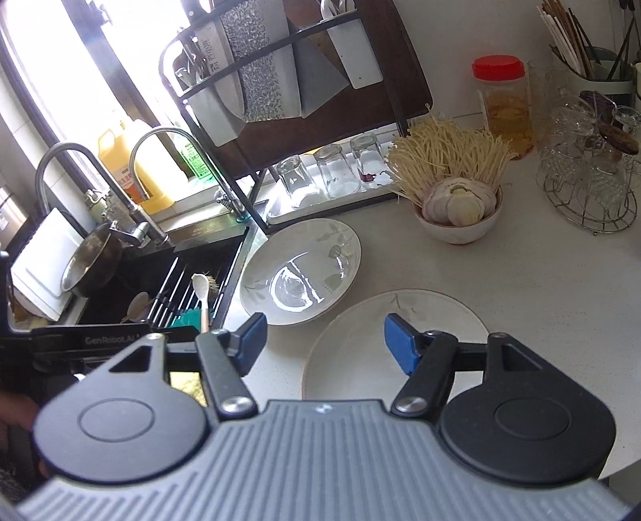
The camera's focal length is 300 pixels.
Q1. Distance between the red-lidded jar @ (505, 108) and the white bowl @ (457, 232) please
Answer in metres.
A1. approx. 0.264 m

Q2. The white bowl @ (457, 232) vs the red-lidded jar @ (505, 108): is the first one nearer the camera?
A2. yes

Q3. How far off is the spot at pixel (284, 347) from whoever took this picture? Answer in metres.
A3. approx. 0.363 m

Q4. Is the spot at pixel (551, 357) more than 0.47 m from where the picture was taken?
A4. no

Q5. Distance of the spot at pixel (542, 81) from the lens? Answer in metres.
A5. approx. 0.341 m

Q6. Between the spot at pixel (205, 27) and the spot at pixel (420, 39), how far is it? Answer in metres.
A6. approx. 0.342 m

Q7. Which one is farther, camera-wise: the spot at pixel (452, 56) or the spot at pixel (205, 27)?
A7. the spot at pixel (452, 56)

